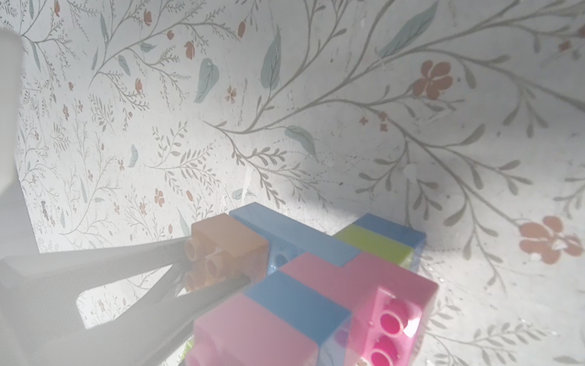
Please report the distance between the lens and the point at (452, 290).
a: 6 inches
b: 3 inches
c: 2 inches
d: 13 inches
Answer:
a: 6 inches
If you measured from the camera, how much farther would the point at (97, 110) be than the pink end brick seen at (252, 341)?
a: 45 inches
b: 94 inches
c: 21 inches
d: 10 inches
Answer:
d: 10 inches
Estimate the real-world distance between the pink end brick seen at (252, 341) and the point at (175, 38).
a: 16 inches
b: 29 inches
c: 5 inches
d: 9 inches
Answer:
d: 9 inches
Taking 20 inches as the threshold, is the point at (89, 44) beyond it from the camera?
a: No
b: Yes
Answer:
a: No
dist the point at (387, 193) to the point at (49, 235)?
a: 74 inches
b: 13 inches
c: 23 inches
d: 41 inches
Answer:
c: 23 inches
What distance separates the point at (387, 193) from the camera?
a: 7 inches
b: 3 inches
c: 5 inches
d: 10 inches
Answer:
a: 7 inches
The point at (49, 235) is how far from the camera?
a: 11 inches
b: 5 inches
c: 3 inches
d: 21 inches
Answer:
d: 21 inches
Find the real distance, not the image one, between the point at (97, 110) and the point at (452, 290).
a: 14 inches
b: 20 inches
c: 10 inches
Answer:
a: 14 inches
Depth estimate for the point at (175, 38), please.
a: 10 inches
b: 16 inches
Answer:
a: 10 inches
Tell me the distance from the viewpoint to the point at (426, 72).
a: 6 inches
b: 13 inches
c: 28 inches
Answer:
a: 6 inches
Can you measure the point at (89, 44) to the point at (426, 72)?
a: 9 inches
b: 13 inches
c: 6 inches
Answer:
b: 13 inches
